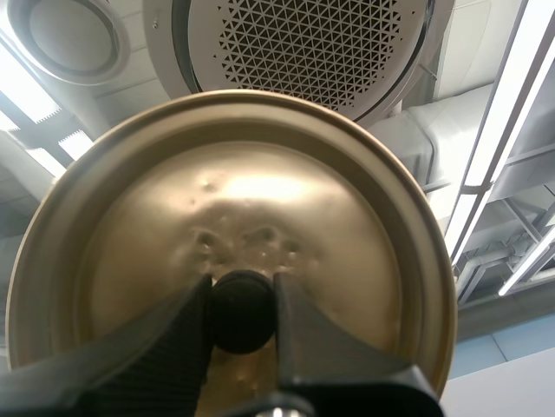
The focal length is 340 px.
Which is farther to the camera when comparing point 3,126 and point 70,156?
point 70,156

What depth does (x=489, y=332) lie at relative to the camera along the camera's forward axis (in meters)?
4.483

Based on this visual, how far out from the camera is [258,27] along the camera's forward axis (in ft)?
2.860

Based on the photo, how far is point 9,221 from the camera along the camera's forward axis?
73.20 inches

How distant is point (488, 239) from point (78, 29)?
3.512 m

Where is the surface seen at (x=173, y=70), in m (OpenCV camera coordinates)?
(-0.298, -0.371, 0.911)

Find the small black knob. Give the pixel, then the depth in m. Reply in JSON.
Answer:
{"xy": [244, 315], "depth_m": 0.115}

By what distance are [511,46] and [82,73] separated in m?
1.385

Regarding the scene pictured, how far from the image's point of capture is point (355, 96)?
1.129 metres

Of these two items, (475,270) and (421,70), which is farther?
(475,270)

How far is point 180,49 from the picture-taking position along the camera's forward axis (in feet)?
2.862

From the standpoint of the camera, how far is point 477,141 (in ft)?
5.124

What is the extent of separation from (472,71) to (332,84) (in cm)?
113.4

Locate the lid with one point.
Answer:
[235,200]

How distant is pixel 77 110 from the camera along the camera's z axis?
105.8 centimetres

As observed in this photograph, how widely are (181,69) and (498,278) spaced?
4554mm

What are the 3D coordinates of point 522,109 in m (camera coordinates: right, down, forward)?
(0.986, -0.403, 1.378)

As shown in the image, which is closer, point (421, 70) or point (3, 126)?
point (3, 126)

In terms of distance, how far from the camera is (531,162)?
193.5cm
